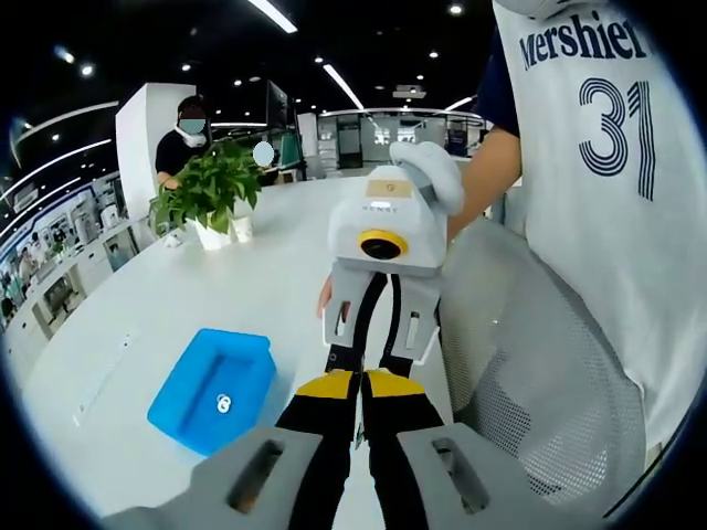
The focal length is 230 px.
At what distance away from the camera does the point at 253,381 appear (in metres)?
0.219

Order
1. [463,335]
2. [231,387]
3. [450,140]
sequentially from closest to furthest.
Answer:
[231,387] → [463,335] → [450,140]

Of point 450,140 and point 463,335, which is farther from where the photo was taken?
point 450,140

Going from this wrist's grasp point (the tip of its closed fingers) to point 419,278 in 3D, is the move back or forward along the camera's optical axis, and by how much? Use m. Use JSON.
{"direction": "forward", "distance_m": 0.045}

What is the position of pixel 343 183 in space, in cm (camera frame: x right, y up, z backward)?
(-9.6, 54.3, -145.1)

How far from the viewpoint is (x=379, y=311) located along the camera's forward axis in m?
0.375

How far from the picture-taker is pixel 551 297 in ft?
0.610

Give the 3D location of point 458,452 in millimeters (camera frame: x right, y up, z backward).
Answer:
(27, -49, -43)

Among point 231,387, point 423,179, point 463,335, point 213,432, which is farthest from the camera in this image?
point 463,335

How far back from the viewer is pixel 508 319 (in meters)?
0.237

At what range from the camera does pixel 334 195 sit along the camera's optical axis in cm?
115.5

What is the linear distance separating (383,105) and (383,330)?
6180 mm

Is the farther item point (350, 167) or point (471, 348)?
point (350, 167)

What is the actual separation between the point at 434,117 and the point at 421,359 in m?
6.449

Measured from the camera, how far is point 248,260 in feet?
1.869

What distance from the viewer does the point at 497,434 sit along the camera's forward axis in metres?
0.166

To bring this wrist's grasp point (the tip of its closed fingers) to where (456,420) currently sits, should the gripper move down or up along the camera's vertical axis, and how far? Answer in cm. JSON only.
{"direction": "down", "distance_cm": 12.1}

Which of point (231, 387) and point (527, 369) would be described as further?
point (231, 387)

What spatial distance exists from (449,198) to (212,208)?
2.143 ft

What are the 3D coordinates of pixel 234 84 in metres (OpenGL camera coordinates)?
(-2.257, 3.359, -2.842)

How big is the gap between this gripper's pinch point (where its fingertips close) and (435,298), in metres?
0.074

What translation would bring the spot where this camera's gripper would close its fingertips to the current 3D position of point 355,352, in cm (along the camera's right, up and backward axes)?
(-0.5, -0.1, -3.9)

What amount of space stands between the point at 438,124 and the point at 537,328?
6359 mm

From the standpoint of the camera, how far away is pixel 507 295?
0.823 feet

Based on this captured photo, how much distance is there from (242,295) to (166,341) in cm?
19.0

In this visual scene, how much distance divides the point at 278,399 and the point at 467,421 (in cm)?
22.6

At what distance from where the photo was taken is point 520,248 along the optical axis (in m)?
0.247
